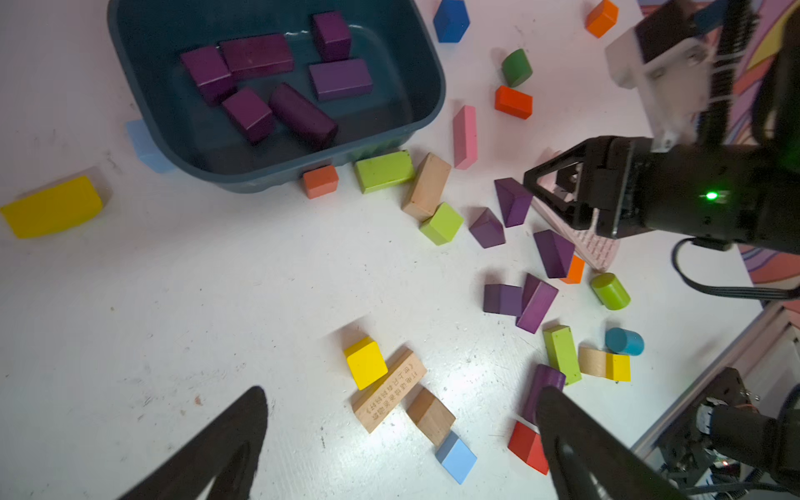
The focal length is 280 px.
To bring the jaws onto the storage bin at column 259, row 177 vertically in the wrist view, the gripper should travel 38 mm up.
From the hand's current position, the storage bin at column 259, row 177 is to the left.
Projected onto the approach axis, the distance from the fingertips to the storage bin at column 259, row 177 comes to 141 mm.
